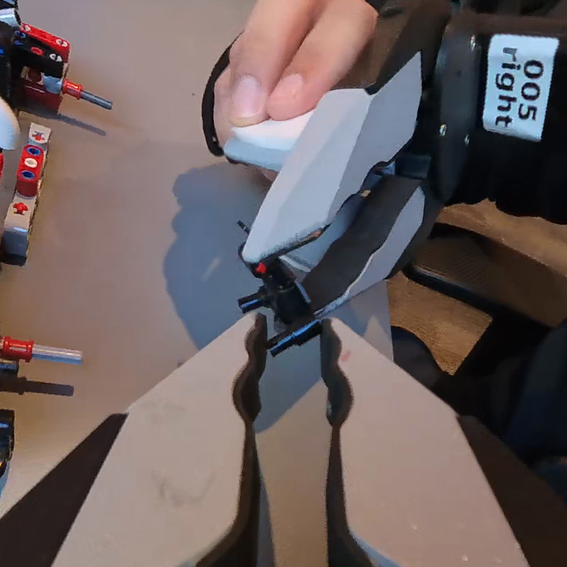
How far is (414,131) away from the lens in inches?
8.34

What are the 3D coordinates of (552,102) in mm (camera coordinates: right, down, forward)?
(113, -72, 215)

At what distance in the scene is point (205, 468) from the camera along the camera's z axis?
78 mm

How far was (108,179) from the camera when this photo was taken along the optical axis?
0.256 metres

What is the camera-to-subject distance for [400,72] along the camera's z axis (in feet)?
0.573

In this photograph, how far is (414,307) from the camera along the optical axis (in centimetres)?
154.7

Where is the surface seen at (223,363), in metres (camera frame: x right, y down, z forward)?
(-0.013, 0.019, 0.108)

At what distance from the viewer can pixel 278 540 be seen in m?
0.161

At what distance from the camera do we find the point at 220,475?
7.7 cm

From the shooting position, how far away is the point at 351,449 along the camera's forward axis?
0.270 feet

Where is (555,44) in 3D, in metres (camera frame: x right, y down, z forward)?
(0.107, -0.090, 0.207)

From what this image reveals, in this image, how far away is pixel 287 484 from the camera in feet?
0.588
